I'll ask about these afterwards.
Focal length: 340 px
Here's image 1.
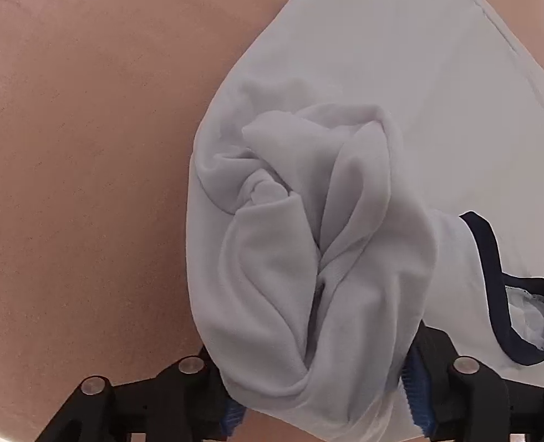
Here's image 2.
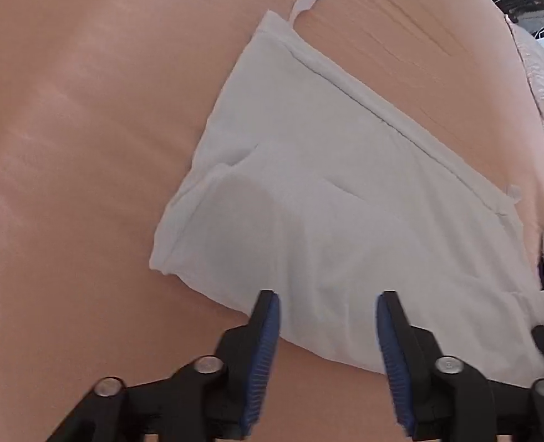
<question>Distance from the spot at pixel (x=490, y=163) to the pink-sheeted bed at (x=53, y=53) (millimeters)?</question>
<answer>Approximately 480mm.</answer>
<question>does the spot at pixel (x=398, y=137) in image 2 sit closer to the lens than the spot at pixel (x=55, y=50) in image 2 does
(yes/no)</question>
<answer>No</answer>
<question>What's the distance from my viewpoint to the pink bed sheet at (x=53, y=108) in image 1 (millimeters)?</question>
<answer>I'd estimate 94mm.</answer>
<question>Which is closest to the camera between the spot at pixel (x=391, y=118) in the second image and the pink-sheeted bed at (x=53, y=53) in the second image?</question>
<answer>The closer one is the pink-sheeted bed at (x=53, y=53) in the second image.</answer>
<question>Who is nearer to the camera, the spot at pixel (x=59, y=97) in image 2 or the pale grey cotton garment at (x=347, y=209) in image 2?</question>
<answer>The spot at pixel (x=59, y=97) in image 2 is closest.</answer>
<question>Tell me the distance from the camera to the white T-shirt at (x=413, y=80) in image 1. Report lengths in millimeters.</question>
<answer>The camera is 164mm from the white T-shirt at (x=413, y=80) in image 1.</answer>
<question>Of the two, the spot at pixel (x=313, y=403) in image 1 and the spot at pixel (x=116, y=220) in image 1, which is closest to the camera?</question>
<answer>The spot at pixel (x=313, y=403) in image 1, by the look of it.</answer>
